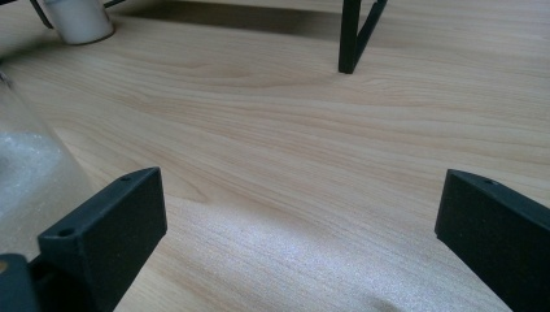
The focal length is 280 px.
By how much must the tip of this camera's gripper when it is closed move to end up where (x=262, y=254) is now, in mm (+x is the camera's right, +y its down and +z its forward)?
(-15, 44, 33)

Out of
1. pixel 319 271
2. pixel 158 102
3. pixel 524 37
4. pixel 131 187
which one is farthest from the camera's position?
pixel 524 37

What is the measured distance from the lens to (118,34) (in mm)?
377

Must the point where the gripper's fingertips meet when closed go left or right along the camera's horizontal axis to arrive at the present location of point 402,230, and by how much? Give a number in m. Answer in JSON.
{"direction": "right", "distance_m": 0.060}

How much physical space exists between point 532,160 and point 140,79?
33.0 cm

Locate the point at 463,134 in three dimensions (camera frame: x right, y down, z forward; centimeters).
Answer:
(13.7, -1.5, 20.3)

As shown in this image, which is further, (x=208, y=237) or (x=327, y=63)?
(x=327, y=63)

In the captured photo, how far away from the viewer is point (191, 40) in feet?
1.141

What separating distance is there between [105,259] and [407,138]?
0.648 ft

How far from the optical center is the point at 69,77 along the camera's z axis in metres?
0.296

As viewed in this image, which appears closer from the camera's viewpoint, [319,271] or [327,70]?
[319,271]

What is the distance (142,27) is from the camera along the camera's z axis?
0.391 meters

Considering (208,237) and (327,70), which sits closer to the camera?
(208,237)

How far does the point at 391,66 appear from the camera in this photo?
27.9cm

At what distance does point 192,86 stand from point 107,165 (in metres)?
0.110

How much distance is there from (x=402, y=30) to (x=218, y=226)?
32.4cm

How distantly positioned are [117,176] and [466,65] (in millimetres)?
321

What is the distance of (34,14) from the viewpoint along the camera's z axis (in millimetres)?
457

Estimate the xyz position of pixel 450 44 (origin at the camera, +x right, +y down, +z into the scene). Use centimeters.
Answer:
(19.3, -12.2, 30.8)

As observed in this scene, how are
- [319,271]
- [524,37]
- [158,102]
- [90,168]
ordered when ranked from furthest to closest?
[524,37]
[158,102]
[90,168]
[319,271]

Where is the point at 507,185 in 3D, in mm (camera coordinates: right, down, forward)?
(141, 18, 169)

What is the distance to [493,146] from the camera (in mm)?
193

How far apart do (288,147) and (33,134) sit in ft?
0.461

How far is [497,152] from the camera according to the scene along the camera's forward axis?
0.619 ft

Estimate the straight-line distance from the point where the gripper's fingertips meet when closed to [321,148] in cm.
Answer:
9.1

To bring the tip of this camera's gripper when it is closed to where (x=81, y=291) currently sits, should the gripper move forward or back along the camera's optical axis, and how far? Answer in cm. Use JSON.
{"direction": "back", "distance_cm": 5.7}

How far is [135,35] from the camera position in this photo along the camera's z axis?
37.1 centimetres
